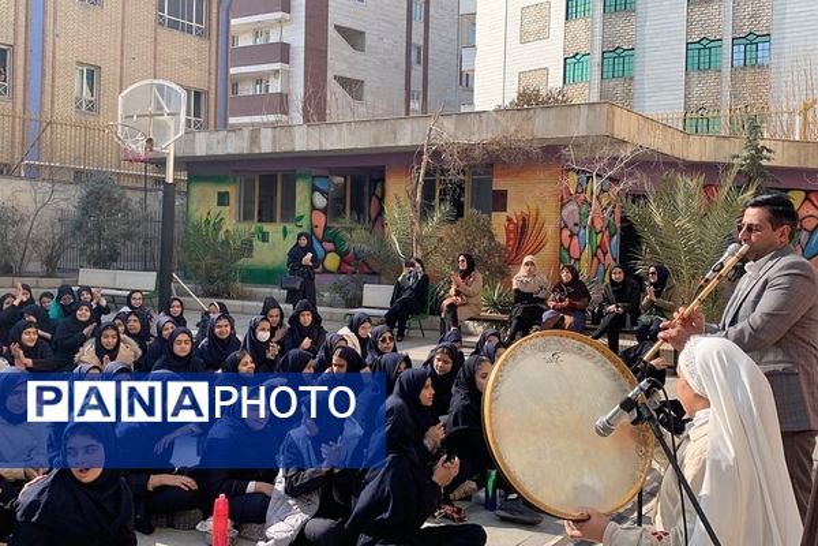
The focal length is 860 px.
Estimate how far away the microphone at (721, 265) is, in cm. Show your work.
Edges: (738, 241), (697, 288)
Real size across the line of sight: about 25.4 cm
Apparent size = sqrt((738 - 697)^2 + (288 - 241)^2) = 62 px
Depth = focal length * real size / apparent size = 860 * 25.4 / 62 = 352.3 cm
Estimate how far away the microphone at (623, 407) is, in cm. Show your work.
Edges: (596, 432), (653, 382)
Real size across the line of sight: about 25.3 cm
Apparent size = sqrt((653 - 596)^2 + (432 - 382)^2) = 76 px
Depth = focal length * real size / apparent size = 860 * 25.3 / 76 = 286.3 cm
